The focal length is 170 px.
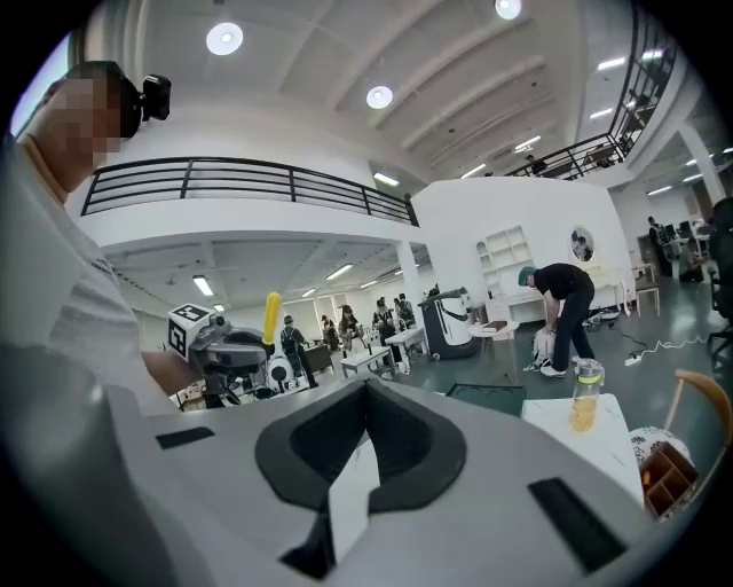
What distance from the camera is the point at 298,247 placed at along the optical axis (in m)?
2.954

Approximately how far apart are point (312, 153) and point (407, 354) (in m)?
4.214

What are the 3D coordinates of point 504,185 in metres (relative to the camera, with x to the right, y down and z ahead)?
(2.552, -2.051, 2.436)

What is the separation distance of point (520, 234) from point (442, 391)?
2.914 meters

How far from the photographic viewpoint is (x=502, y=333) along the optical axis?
1275 millimetres

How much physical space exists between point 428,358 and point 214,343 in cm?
320.1

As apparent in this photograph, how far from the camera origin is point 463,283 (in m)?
3.387

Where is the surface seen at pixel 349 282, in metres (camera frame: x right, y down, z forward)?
(-0.636, -0.411, 5.963)

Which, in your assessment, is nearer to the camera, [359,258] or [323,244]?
[323,244]

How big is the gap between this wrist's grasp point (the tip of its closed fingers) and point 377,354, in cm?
251.3

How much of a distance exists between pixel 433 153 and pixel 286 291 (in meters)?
7.252

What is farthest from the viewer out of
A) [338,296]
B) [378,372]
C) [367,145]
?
[338,296]

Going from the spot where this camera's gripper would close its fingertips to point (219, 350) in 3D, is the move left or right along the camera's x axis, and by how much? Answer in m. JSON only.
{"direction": "left", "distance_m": 0.216}

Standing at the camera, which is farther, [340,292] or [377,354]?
[340,292]

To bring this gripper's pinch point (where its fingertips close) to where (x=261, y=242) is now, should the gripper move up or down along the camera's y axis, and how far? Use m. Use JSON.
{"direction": "up", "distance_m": 0.871}

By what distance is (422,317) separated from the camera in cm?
327.0

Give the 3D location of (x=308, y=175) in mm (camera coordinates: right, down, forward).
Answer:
(-1037, -2064, 2595)

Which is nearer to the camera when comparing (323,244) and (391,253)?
(323,244)

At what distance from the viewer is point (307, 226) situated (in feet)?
7.184

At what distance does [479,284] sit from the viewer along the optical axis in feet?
10.238

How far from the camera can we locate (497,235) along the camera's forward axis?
2698 millimetres

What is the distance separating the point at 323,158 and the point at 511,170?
25.140 ft

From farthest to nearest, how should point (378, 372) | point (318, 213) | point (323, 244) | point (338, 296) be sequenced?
1. point (338, 296)
2. point (323, 244)
3. point (378, 372)
4. point (318, 213)

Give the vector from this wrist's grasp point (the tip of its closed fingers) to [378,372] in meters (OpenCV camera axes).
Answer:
(0.169, 1.176, 2.508)

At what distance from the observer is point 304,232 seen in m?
2.170

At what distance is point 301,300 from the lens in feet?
20.872

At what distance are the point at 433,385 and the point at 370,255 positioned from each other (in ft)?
11.315
